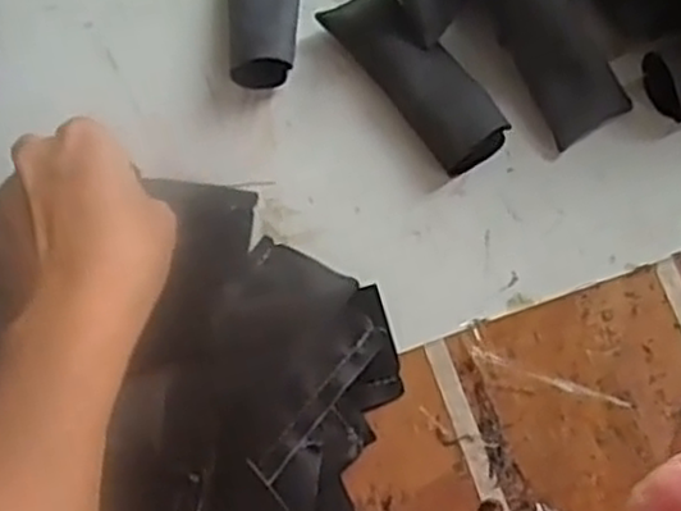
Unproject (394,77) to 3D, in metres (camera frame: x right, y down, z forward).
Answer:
(0.026, -0.085, 0.440)

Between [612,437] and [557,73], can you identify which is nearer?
[612,437]

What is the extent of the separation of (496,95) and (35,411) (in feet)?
0.850

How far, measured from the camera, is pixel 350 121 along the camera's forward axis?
452mm

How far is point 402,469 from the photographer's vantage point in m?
0.386

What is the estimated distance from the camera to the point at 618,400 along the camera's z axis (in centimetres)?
38.7

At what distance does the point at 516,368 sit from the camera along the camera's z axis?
0.395 m

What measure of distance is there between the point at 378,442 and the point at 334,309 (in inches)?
2.35

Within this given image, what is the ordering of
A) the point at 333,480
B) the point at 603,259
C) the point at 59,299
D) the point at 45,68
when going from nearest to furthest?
the point at 59,299 < the point at 333,480 < the point at 603,259 < the point at 45,68

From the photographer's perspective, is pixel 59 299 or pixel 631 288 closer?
pixel 59 299

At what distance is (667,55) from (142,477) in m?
0.292

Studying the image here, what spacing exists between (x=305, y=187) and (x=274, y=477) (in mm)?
142

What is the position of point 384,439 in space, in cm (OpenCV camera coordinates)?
(1.9, 7.8, 39.0)

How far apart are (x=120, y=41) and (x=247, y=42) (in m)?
0.076

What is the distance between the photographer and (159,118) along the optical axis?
0.459 m

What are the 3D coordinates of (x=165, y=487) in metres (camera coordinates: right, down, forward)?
(-0.067, 0.089, 0.360)

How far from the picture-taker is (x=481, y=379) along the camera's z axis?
0.395 metres

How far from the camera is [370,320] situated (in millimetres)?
400

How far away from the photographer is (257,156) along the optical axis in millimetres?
450

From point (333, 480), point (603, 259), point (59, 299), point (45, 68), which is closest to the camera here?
point (59, 299)

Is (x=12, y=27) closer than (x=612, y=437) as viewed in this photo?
No

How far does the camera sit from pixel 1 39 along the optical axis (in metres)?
0.476

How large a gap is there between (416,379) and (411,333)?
23 mm
